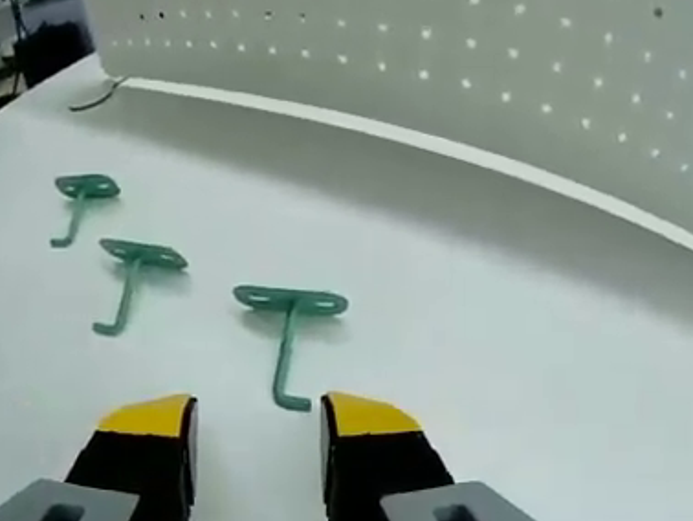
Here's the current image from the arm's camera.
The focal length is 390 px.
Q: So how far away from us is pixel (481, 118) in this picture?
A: Approximately 210mm.
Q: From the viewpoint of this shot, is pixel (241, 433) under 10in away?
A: Yes.
